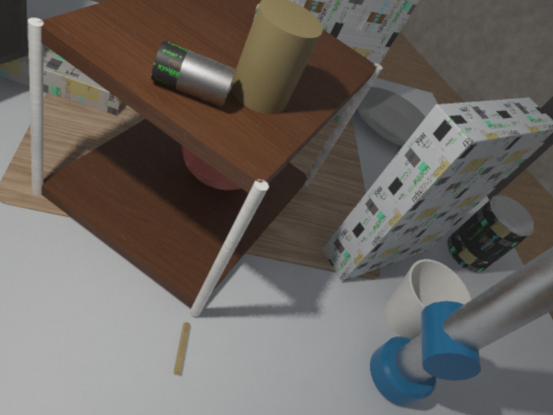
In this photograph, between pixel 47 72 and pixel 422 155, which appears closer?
pixel 422 155

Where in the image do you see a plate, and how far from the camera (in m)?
(390, 115), 0.925 m

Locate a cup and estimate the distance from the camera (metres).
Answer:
[428, 290], 0.612 metres

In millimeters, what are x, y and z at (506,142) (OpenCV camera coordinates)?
(238, -67, 475)

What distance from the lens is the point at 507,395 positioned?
1.955ft

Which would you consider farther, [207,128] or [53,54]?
[53,54]

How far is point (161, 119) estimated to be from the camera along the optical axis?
0.366m

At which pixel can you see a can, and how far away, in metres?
(490, 234), 0.664 metres

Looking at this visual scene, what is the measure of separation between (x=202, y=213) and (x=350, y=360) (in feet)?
0.825

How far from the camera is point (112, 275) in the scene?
500 mm

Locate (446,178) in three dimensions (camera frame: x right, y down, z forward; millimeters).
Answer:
(175, -30, 474)

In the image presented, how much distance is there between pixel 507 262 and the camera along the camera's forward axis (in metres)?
0.771

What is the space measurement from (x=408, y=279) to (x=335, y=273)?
0.336 ft

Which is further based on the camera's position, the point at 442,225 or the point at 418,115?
the point at 418,115

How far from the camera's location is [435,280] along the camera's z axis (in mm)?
602

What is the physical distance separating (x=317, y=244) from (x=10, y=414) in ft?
1.289

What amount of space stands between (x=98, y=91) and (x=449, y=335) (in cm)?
52.3

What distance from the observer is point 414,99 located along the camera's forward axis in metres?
1.015

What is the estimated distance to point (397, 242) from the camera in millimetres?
584

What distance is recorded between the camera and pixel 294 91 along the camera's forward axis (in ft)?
1.474
